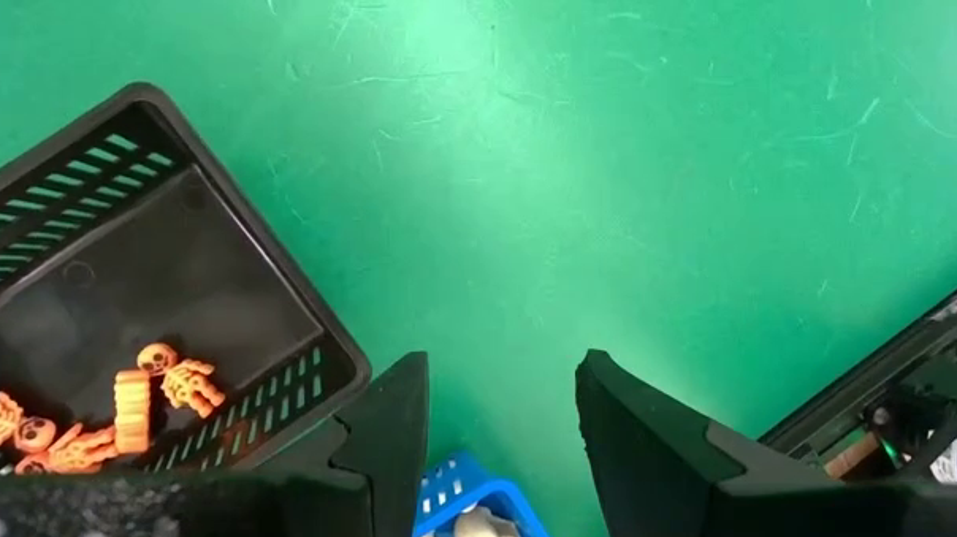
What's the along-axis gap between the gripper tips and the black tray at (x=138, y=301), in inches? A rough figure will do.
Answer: Around 4 inches
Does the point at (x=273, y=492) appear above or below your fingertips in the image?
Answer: Below
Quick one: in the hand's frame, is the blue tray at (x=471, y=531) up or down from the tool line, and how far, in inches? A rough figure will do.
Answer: 5 inches down
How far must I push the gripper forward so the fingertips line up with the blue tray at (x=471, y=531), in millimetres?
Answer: Around 80 millimetres
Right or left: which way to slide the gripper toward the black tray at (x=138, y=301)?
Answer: Left
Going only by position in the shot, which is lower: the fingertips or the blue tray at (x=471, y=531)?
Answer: The blue tray at (x=471, y=531)
